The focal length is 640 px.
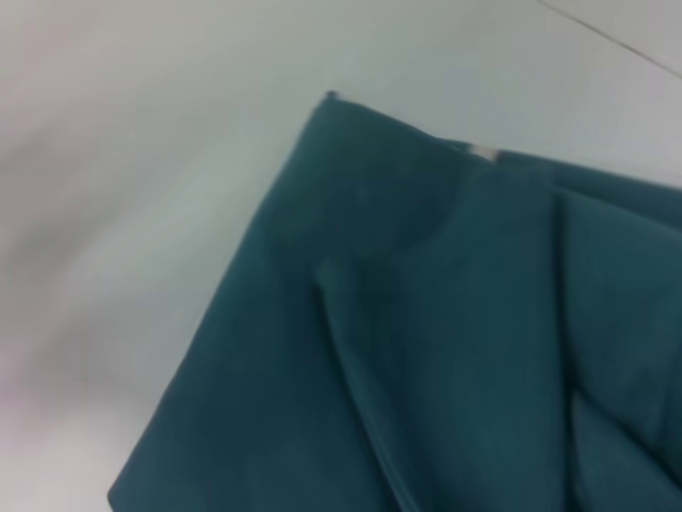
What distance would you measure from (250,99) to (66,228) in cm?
12.2

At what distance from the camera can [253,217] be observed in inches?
12.22

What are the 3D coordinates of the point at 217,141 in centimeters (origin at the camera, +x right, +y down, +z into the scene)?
(-7.1, -6.5, 35.7)

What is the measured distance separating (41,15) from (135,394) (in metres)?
0.271

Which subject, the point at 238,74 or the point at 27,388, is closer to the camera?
the point at 27,388

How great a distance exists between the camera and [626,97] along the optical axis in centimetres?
33.6

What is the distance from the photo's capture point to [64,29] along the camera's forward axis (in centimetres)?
41.2

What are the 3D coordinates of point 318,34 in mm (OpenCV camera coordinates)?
(-17, -132, 382)

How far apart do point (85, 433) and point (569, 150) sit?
267 millimetres

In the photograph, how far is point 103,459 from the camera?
0.938 ft

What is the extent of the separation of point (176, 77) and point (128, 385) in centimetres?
18.4

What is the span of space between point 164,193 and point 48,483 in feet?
0.492

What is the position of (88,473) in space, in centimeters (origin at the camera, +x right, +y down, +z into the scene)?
(-11.2, 9.3, 28.3)

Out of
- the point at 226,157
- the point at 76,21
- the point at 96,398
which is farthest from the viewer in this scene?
the point at 76,21

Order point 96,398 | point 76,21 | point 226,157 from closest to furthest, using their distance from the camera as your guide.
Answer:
point 96,398, point 226,157, point 76,21

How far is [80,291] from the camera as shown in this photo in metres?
0.323

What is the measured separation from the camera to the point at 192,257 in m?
0.325

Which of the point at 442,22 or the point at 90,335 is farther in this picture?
the point at 442,22

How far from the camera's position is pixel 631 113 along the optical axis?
33.1cm

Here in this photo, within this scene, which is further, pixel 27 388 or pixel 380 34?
pixel 380 34

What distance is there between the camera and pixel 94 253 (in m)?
0.332

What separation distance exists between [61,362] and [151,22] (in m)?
0.218

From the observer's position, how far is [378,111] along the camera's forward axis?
1.157 feet
